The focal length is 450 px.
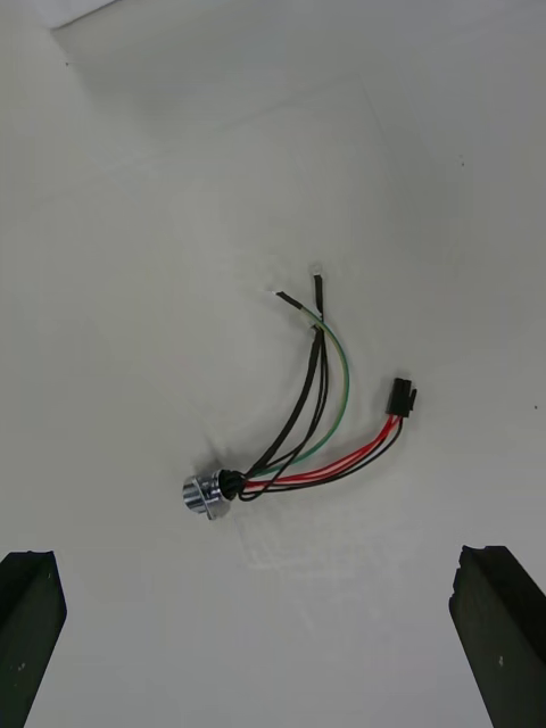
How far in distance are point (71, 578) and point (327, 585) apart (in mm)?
188

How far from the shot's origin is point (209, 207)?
1.086ft

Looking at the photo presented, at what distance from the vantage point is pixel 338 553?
302 mm

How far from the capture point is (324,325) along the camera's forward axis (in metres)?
0.31

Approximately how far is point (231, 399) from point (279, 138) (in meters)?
0.20

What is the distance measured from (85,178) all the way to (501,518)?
388mm

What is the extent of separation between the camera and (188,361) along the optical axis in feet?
1.07

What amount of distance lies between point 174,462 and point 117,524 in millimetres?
63

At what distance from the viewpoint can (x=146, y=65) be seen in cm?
34.5

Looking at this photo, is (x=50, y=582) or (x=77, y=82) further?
(x=77, y=82)

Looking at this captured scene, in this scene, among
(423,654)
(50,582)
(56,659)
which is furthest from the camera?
(56,659)

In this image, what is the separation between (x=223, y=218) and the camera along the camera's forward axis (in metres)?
0.33

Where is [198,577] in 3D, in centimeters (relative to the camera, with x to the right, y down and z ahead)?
(-5.0, 15.2, 31.4)

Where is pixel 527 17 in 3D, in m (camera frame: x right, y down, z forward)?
(0.180, -0.241, 0.309)

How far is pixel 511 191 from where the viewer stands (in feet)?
0.99

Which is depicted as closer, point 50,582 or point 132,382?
point 50,582

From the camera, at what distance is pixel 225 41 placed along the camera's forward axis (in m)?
0.34

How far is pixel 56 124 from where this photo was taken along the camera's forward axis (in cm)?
35.2

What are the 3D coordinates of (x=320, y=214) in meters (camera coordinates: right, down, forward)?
(0.037, -0.106, 0.319)

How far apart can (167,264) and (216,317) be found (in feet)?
0.18

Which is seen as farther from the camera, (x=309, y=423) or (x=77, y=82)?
(x=77, y=82)

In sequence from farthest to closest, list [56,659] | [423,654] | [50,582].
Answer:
1. [56,659]
2. [423,654]
3. [50,582]
